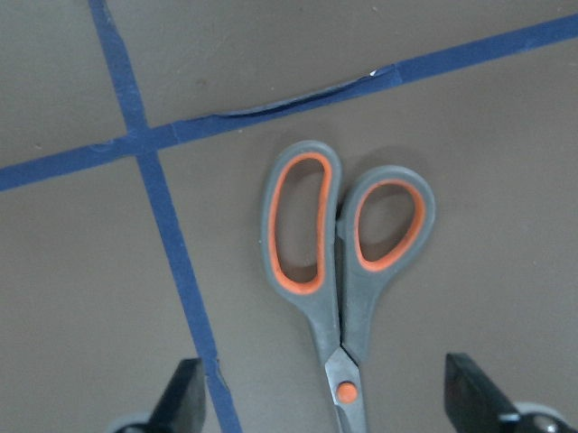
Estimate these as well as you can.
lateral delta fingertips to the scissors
1.1 cm right

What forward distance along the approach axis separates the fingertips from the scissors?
3.9 cm

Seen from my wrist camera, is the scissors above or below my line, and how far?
0.2 cm up

